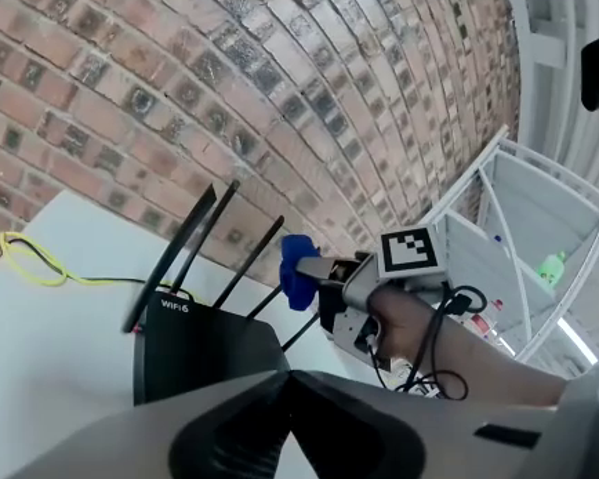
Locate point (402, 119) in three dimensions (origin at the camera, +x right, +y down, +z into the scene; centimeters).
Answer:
(30.1, -35.8, 54.6)

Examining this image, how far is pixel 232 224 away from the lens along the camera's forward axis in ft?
1.637

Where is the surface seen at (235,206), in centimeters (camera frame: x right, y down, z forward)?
(-15.0, -8.0, 47.6)

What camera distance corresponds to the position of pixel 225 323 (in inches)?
12.21

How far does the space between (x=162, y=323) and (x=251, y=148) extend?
371 mm

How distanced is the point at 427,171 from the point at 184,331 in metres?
0.891

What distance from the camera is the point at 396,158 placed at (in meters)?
0.618

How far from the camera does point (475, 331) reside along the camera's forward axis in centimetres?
69.0

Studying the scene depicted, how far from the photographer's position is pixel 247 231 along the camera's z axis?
528mm

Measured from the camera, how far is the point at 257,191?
48.3 cm

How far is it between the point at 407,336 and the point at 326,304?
0.369 ft

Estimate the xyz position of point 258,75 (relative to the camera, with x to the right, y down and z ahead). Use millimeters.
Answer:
(-75, -320, 349)

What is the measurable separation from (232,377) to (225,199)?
0.237 m

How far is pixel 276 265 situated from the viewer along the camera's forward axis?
64.1 centimetres

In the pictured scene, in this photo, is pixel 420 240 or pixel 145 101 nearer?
pixel 420 240

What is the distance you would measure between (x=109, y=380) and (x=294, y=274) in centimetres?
27.0

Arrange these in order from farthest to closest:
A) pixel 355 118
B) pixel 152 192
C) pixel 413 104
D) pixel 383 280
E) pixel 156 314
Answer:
pixel 413 104 → pixel 355 118 → pixel 152 192 → pixel 156 314 → pixel 383 280

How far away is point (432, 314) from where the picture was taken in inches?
7.13

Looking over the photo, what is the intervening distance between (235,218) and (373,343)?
41.4 centimetres

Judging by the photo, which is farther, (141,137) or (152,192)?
(152,192)

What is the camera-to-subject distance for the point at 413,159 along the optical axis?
65.4cm

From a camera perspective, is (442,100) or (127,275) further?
(442,100)

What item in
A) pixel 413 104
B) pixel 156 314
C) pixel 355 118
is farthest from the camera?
pixel 413 104
